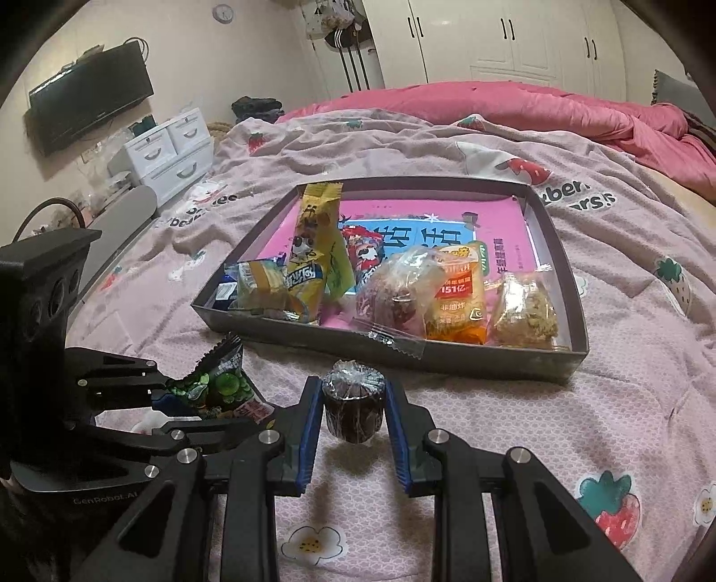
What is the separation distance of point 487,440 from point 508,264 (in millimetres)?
150

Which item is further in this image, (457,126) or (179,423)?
(457,126)

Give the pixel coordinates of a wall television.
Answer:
(90,103)

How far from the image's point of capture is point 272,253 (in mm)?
291

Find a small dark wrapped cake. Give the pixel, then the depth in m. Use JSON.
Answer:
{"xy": [353, 404], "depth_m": 0.107}

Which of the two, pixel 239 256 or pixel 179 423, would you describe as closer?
pixel 179 423

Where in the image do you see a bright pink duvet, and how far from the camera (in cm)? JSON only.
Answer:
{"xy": [514, 108], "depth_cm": 45.0}

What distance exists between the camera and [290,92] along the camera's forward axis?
212.7 centimetres

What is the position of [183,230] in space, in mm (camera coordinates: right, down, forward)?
(-277, -134, 367)

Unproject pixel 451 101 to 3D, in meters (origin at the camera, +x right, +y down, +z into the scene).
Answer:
(0.238, -0.521, 0.498)

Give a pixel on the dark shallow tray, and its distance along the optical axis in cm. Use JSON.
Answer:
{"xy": [492, 358], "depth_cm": 13.7}

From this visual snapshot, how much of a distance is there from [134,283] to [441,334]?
43.7 cm

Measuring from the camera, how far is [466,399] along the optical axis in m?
0.148

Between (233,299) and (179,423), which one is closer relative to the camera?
(179,423)

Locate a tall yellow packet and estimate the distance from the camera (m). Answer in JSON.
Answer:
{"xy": [314, 251], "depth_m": 0.189}

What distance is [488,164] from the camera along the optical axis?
0.317 m

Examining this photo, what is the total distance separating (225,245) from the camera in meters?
0.341

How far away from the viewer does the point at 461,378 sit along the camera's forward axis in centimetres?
15.8

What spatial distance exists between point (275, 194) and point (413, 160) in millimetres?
223

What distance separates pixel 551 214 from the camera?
23.9cm

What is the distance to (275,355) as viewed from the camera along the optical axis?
0.199 meters

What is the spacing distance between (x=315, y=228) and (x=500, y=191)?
0.228m
